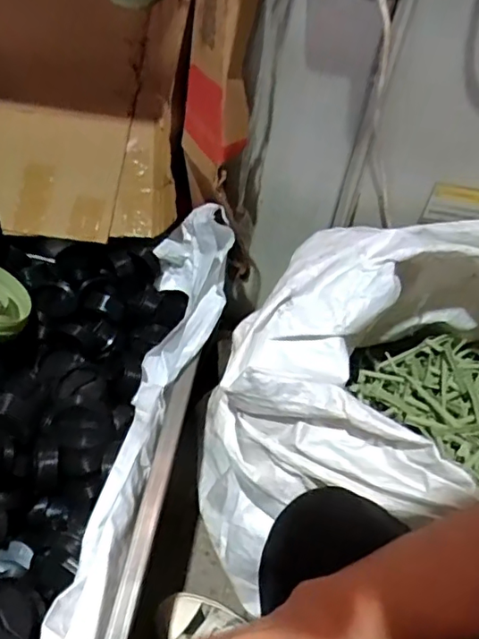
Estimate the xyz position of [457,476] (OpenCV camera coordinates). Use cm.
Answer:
(19.0, 13.9, 49.1)

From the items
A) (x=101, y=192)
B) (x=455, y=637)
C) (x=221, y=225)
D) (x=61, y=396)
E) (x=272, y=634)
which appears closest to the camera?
(x=272, y=634)

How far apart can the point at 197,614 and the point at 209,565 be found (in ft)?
0.271

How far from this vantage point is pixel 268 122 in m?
0.749

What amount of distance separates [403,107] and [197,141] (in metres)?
0.258

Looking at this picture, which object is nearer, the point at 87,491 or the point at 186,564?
the point at 87,491

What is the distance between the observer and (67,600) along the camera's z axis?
0.486 meters

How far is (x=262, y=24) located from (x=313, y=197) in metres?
0.261

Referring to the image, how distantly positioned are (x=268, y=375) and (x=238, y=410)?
0.224 feet

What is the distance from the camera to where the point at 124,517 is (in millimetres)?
529

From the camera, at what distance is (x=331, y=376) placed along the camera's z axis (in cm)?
54.6

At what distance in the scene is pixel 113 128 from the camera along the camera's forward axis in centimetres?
85.5

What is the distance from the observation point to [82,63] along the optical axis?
0.891 m

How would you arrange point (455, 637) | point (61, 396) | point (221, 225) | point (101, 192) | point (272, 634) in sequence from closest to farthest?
point (272, 634) → point (455, 637) → point (61, 396) → point (221, 225) → point (101, 192)

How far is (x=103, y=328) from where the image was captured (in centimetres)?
76.2

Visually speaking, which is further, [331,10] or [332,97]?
[332,97]

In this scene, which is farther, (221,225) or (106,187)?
(106,187)

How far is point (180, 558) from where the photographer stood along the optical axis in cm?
72.3

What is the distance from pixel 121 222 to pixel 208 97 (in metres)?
0.256

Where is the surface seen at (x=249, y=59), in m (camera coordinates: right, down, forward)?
(0.009, -0.289, 0.660)

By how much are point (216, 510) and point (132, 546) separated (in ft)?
0.589

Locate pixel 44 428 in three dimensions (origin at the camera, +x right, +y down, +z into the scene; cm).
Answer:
(-23.6, 13.1, 64.5)

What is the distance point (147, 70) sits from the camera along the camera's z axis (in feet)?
2.965
